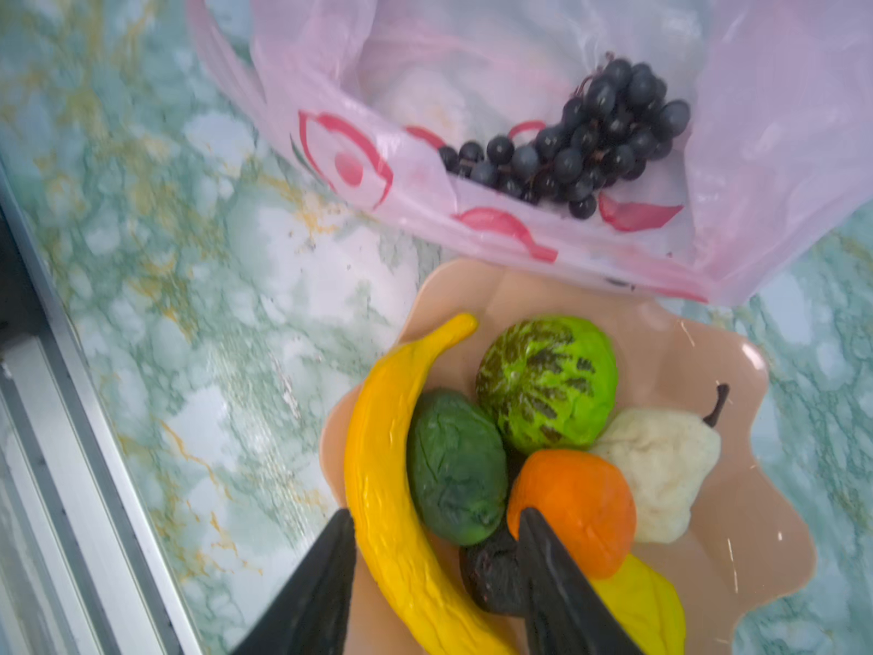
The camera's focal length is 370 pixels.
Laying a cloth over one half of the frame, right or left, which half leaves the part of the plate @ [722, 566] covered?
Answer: right
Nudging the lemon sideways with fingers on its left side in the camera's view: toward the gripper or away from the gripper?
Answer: away from the gripper
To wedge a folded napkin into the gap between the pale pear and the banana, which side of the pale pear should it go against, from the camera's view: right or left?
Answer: left
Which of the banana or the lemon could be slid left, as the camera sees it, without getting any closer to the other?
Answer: the banana
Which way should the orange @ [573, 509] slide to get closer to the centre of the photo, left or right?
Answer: left
